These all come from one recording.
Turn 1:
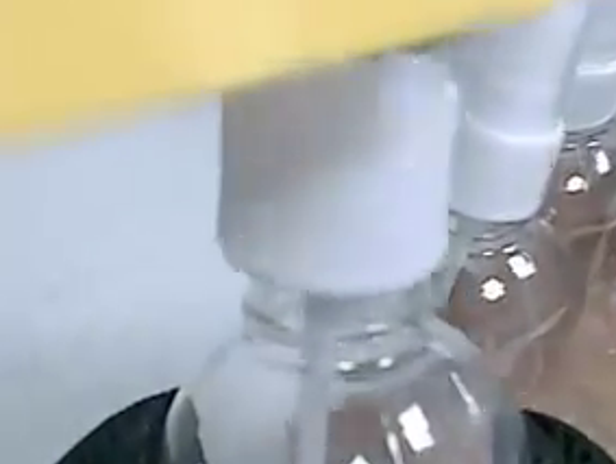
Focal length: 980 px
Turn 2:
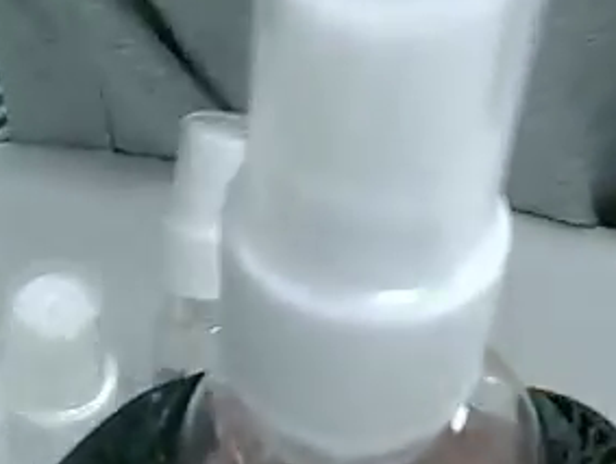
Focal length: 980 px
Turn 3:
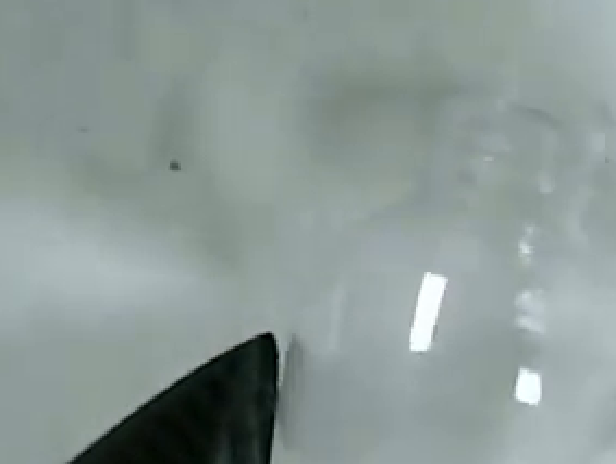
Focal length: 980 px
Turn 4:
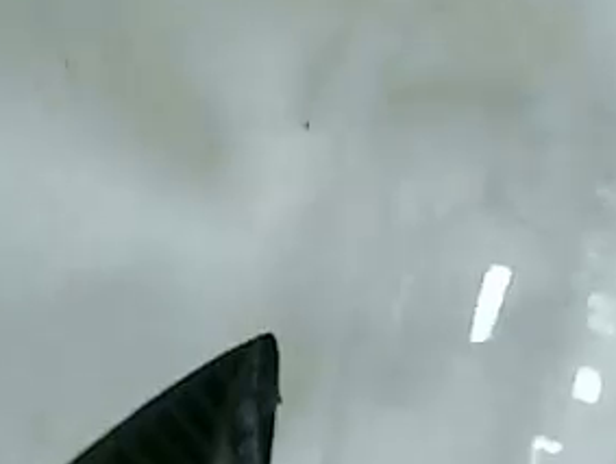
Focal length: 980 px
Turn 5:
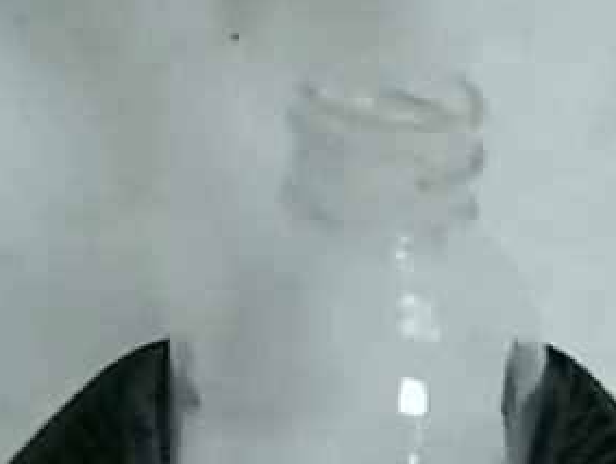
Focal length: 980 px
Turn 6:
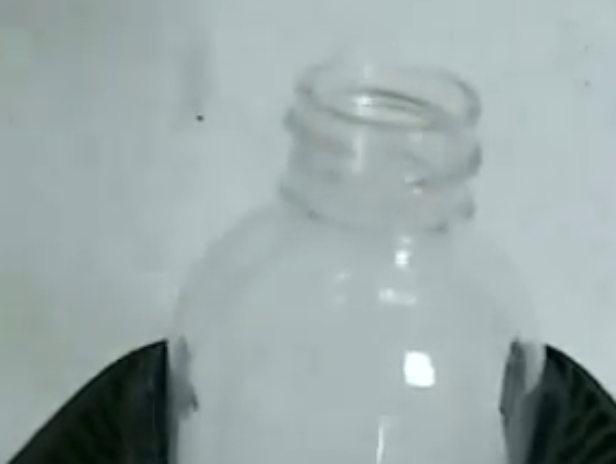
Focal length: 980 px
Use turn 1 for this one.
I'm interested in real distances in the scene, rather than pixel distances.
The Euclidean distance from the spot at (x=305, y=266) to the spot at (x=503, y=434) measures 1.4 inches.
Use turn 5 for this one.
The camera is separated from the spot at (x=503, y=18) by 6.0 inches.
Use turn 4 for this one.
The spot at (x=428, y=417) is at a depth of 5.9 inches.
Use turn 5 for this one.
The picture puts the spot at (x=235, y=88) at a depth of 6.3 inches.
